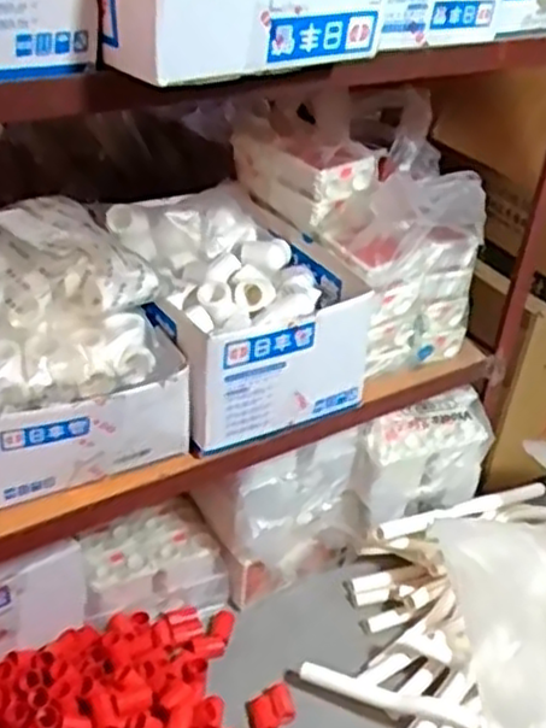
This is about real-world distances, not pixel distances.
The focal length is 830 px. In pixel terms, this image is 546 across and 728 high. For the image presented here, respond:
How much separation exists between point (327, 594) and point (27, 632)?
38.6cm

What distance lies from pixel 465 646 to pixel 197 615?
32.9 cm

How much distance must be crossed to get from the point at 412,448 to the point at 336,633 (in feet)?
0.827

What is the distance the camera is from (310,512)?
1.050 m

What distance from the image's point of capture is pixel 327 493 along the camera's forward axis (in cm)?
105.3

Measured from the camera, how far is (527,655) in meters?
0.952

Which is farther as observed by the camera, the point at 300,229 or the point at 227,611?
the point at 227,611

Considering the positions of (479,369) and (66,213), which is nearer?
(66,213)

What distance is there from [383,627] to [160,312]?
20.47 inches

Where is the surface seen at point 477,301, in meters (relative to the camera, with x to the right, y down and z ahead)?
(0.255, -0.078, 1.031)

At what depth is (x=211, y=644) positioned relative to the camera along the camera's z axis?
102.6cm

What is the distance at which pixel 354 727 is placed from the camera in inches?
37.58

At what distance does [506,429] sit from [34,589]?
66.7cm

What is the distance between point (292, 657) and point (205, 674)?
10.9 centimetres

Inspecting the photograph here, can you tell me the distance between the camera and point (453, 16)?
2.341ft

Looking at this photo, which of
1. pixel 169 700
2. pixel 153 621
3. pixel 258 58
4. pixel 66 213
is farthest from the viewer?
pixel 153 621

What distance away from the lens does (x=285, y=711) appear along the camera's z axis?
962mm

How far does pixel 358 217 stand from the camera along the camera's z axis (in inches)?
35.87

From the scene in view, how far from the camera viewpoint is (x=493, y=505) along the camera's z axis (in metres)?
1.187

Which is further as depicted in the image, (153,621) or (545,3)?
(153,621)

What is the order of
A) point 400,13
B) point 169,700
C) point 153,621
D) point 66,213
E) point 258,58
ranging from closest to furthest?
point 258,58 < point 400,13 < point 66,213 < point 169,700 < point 153,621

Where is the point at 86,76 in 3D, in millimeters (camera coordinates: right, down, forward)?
(-129, -198, 558)

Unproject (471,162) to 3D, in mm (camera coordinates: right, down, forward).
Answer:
(261, -265, 1073)
